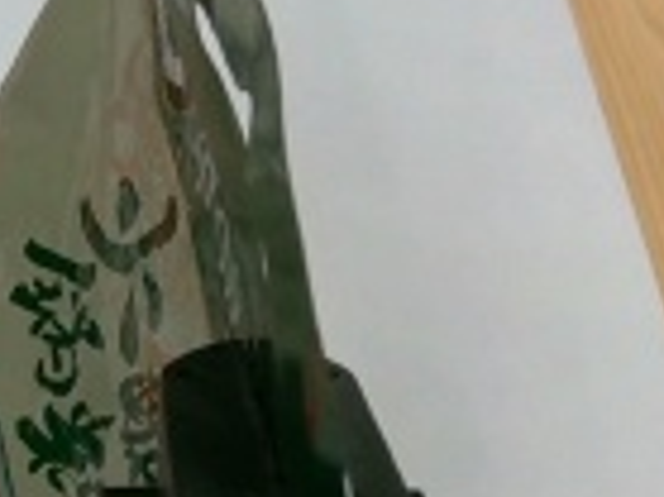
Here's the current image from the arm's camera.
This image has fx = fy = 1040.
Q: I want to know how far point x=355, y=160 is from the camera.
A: I'd say 40.3 centimetres.
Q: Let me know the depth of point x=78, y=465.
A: About 16.4 centimetres from the camera.
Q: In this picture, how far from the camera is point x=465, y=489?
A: 38.7 centimetres, roughly.
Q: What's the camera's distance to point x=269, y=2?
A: Somewhere near 40.3 centimetres.
